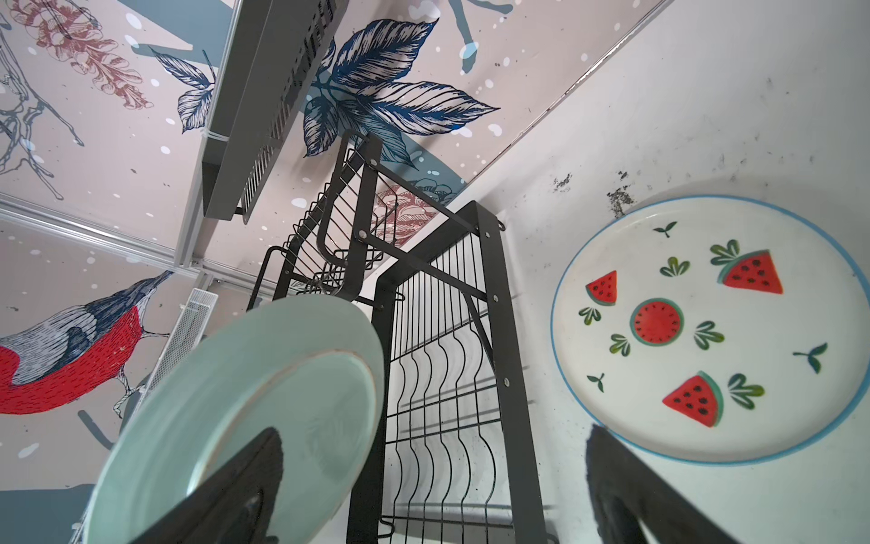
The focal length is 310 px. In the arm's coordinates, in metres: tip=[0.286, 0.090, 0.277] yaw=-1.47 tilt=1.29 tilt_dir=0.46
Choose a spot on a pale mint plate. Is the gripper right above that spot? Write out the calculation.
Pale mint plate: at (303, 352)
Going straight down, the gripper lands at: (701, 482)
Gap right in the image ≈ -0.103 m
Gap up in the image ≈ 0.058 m
Image right, in the arm's axes = (cos(yaw), sin(yaw)) = (cos(-1.47), sin(-1.47)) = (0.101, -0.995)
Image up, in the arm's axes = (-sin(yaw), cos(yaw)) = (0.995, 0.101)
Move = gap right × image right + gap up × image up = -0.103 × (0.101, -0.995) + 0.058 × (0.995, 0.101) = (0.047, 0.108) m
Target = tip + move = (0.286, 0.090) + (0.047, 0.108) = (0.333, 0.198) m
Distance to move = √(0.047² + 0.108²) = 0.118 m
Lined up (within 0.02 m)? 0.118 ≥ 0.02, so no
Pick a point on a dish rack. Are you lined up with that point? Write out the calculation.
Dish rack: at (448, 477)
Going straight down, the gripper lands at: (701, 482)
Gap right in the image ≈ -0.261 m
Gap up in the image ≈ 0.020 m
Image right, in the arm's axes = (cos(yaw), sin(yaw)) = (cos(-1.47), sin(-1.47)) = (0.101, -0.995)
Image up, in the arm's axes = (-sin(yaw), cos(yaw)) = (0.995, 0.101)
Move = gap right × image right + gap up × image up = -0.261 × (0.101, -0.995) + 0.020 × (0.995, 0.101) = (-0.006, 0.262) m
Target = tip + move = (0.286, 0.090) + (-0.006, 0.262) = (0.280, 0.352) m
Distance to move = √((-0.006)² + 0.262²) = 0.262 m
Lined up (within 0.02 m)? 0.262 ≥ 0.02, so no
